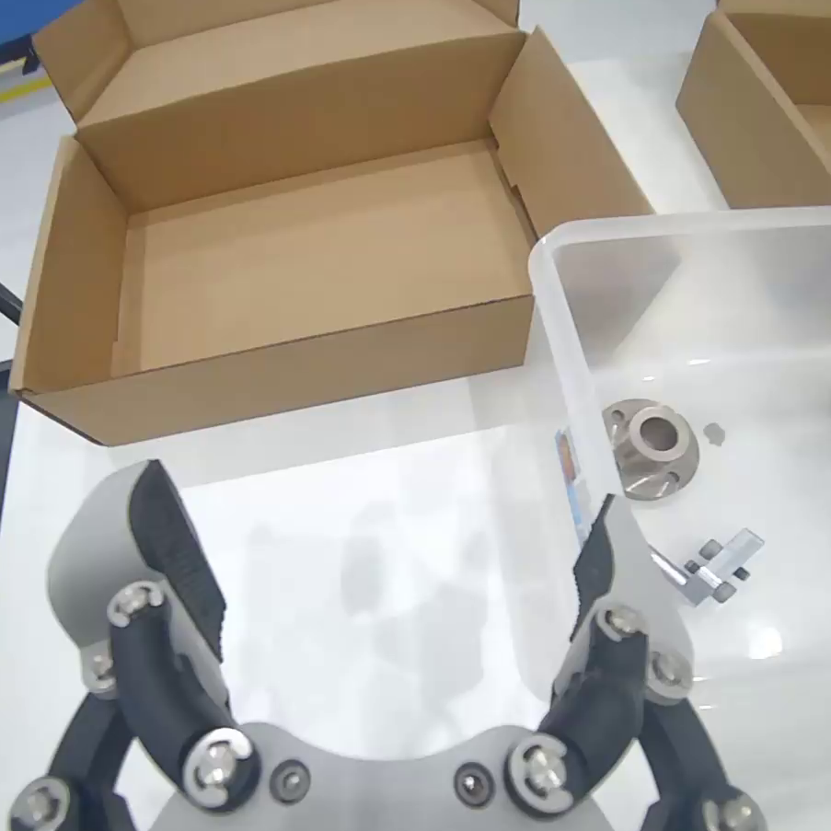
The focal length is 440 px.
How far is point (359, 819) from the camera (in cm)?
5.7
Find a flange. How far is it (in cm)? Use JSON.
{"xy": [649, 443], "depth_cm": 22.8}
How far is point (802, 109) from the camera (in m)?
0.310
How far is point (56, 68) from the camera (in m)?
0.266
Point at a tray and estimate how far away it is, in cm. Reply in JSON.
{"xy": [561, 293], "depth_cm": 16.7}
